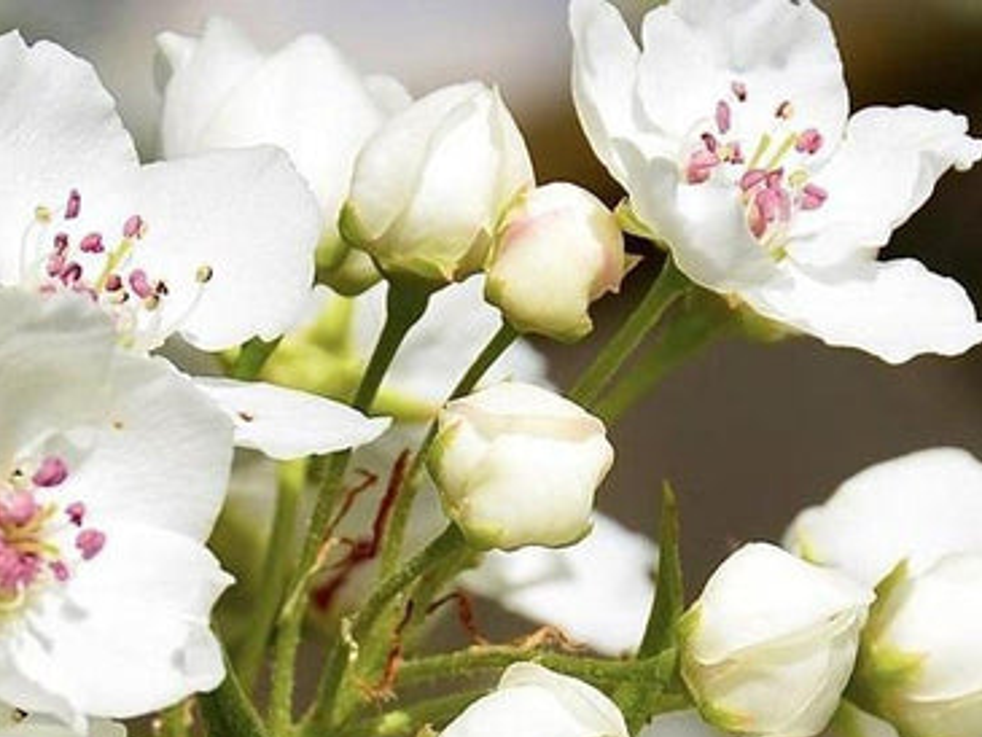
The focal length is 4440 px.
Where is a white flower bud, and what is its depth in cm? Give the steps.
Location: (275, 108)
Edge pixels: (157, 55), (359, 149)
Apparent size = sqrt((359 - 157)^2 + (149 - 55)^2) = 223 px
Real size ≈ 1.0 cm
Depth = focal length * real size / apparent size = 4440 * 1.0 / 223 = 19.9 cm
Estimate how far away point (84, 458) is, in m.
0.17
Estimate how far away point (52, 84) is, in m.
0.19
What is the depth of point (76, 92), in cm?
18.6
